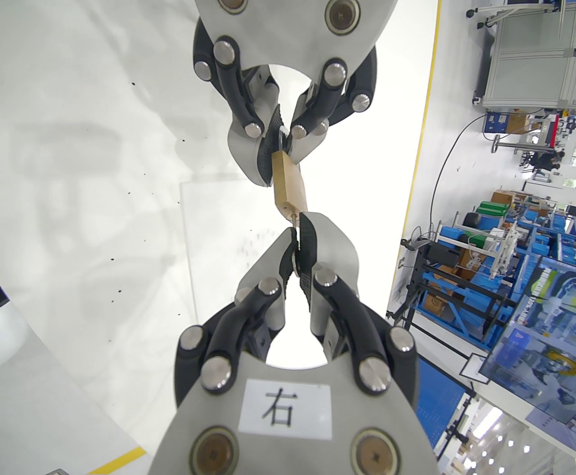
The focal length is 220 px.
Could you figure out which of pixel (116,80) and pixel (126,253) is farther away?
Pixel (126,253) sits farther back.

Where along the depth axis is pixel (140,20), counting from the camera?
It's about 0.143 metres away.

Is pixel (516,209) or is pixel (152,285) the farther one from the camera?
I think pixel (516,209).

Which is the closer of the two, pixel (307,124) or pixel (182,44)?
Closer: pixel (307,124)

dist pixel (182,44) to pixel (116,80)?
Roughly 0.059 metres in a straight line.

